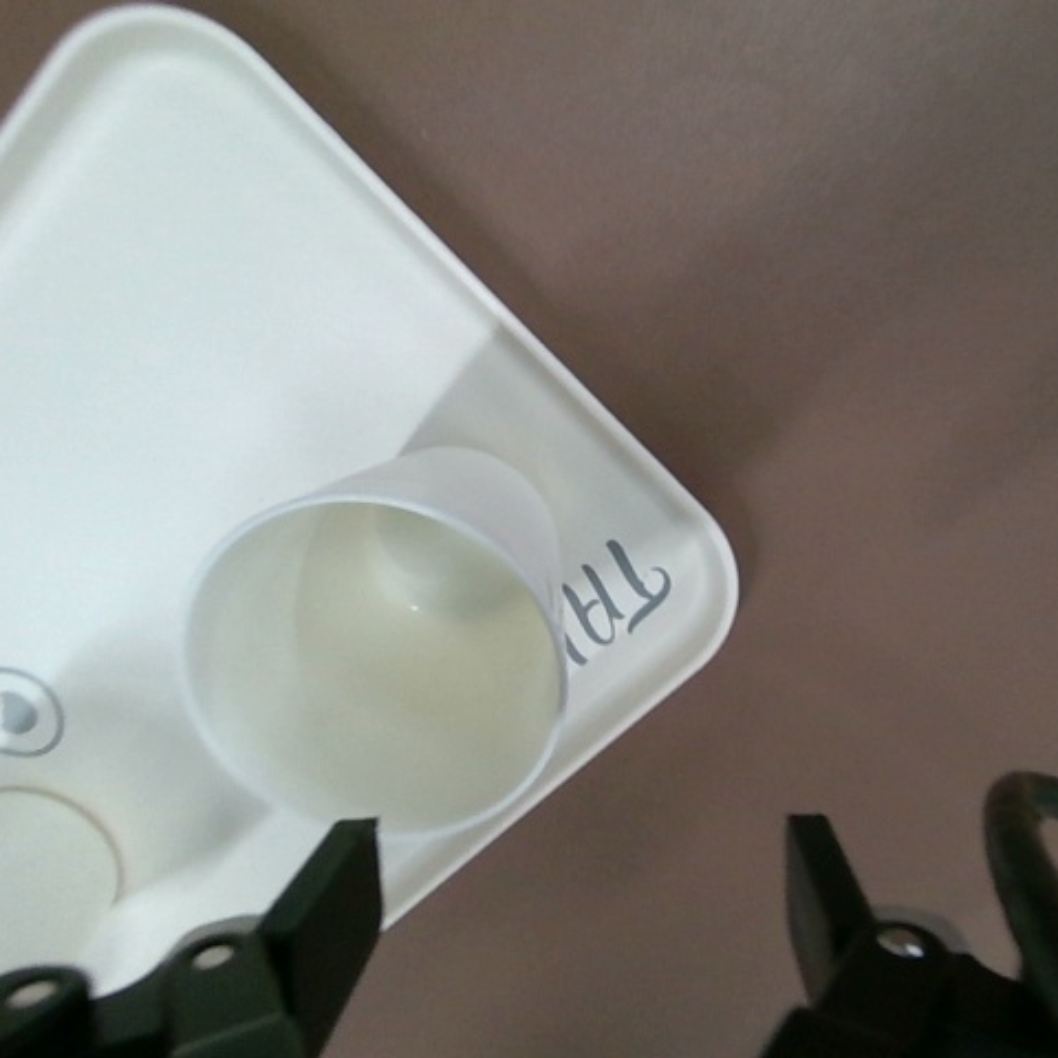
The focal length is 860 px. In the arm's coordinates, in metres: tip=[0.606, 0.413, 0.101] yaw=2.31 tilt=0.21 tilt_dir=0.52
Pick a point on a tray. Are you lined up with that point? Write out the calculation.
Tray: pixel (195, 318)
Spot straight below the gripper: (612, 636)
Gap right in the image: about -0.109 m
Gap up in the image: about 0.091 m
Image right, in the arm's axes = (cos(yaw), sin(yaw)) = (cos(2.31), sin(2.31)) = (-0.674, 0.739)
Image up, in the arm's axes = (-sin(yaw), cos(yaw)) = (-0.739, -0.674)
Move = gap right * image right + gap up * image up = -0.109 * (-0.674, 0.739) + 0.091 * (-0.739, -0.674) = (0.006, -0.142) m
New position = tip + move = (0.606, 0.413) + (0.006, -0.142) = (0.612, 0.271) m
Distance to move = sqrt(0.006^2 + (-0.142)^2) = 0.142 m
Lined up (within 0.02 m)? 0.142 >= 0.02, so no
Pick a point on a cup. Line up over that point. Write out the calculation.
Cup: pixel (375, 638)
Spot straight below the gripper: (612, 636)
Gap right in the image: about -0.061 m
Gap up in the image: about 0.010 m
Image right, in the arm's axes = (cos(yaw), sin(yaw)) = (cos(2.31), sin(2.31)) = (-0.674, 0.739)
Image up, in the arm's axes = (-sin(yaw), cos(yaw)) = (-0.739, -0.674)
Move = gap right * image right + gap up * image up = -0.061 * (-0.674, 0.739) + 0.010 * (-0.739, -0.674) = (0.034, -0.052) m
New position = tip + move = (0.606, 0.413) + (0.034, -0.052) = (0.640, 0.361) m
Distance to move = sqrt(0.034^2 + (-0.052)^2) = 0.062 m
Lined up before moving (within 0.02 m)? 0.062 >= 0.02, so no
